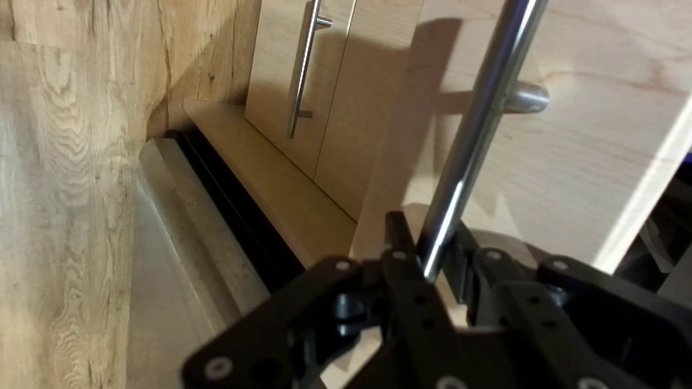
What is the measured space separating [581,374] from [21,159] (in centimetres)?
87.4

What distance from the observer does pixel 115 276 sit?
879 millimetres

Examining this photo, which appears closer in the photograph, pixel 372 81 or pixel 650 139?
pixel 650 139

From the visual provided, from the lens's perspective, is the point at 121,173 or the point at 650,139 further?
the point at 121,173

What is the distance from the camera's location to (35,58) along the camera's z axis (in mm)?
640

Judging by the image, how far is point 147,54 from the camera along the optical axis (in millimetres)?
724

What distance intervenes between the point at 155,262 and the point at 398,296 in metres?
0.601

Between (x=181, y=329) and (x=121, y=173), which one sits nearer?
(x=181, y=329)

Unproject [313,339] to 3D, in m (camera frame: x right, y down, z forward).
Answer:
(-0.010, 0.040, 0.109)

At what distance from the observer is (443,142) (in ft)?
0.593

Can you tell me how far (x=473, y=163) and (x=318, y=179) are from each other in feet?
1.373

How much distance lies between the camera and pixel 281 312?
0.099 meters

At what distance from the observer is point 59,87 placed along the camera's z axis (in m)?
0.673

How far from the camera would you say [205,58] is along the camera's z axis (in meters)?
0.781

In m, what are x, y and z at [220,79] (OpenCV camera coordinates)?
(-0.262, -0.237, 0.814)

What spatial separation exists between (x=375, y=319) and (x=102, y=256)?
2.951 feet

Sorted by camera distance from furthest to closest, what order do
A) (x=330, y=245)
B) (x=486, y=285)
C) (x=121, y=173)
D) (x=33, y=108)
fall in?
(x=121, y=173) → (x=33, y=108) → (x=330, y=245) → (x=486, y=285)

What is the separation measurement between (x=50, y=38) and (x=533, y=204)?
2.545 ft

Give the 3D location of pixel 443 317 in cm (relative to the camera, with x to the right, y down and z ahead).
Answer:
(2.2, 2.8, 9.1)

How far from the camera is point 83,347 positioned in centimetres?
91.2

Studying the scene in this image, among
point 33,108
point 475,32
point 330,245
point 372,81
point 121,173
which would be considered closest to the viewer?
point 475,32

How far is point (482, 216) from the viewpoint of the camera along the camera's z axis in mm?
177

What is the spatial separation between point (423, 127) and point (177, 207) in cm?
44.8
